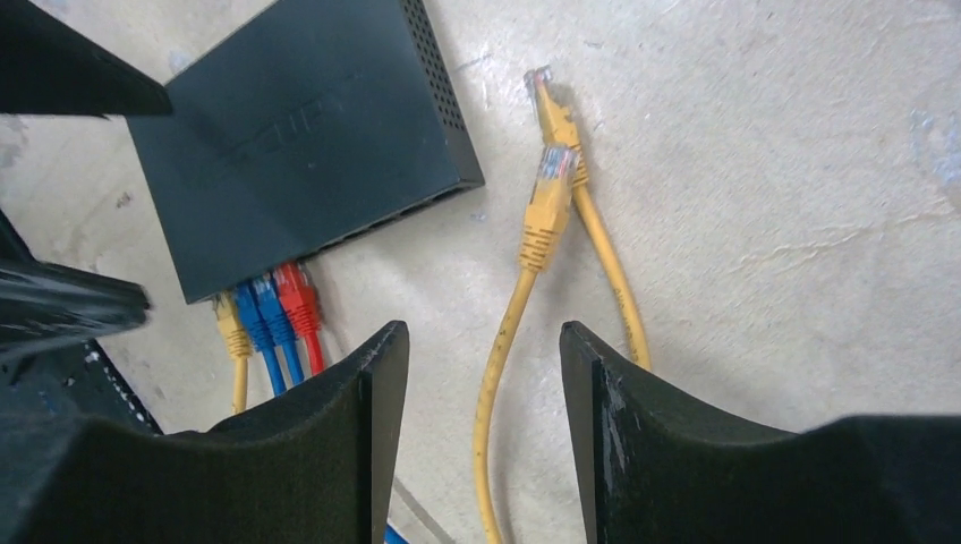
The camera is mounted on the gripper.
Input: The red plug at x=298, y=295 sideways from the fingers: how far, in cm? Just the number. Positive means right.
Output: -8.5
Input: if the hand moves 10 cm straight ahead, does it still fall short of the red plug at x=298, y=295
True or false?
Output: False
Input: In which direction and by how much should the end effector translate sideways to align with the yellow plug at x=224, y=308, in cm? Just the number. Use signs: + is right.
Output: -12.8
